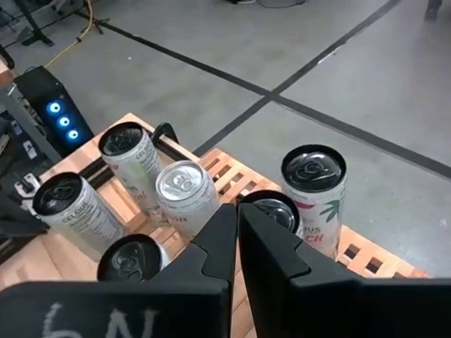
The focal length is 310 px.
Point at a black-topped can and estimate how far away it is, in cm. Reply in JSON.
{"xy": [135, 258], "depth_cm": 24.0}
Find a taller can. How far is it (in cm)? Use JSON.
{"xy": [127, 149], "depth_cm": 33.2}
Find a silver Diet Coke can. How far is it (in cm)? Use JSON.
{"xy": [188, 195], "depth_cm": 31.2}
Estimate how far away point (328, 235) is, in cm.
29.3
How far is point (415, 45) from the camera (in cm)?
219.6
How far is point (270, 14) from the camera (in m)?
2.986
